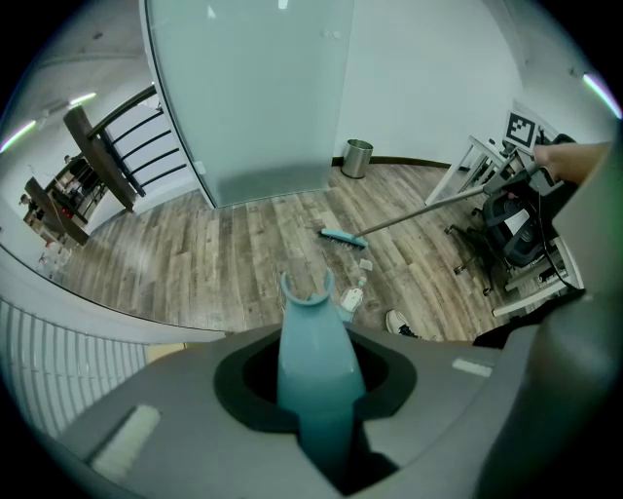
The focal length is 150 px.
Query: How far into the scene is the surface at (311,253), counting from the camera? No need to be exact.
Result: Approximately 83 cm
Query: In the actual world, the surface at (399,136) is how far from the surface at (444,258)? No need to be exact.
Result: Approximately 131 cm
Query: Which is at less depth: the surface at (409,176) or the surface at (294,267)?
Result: The surface at (294,267)
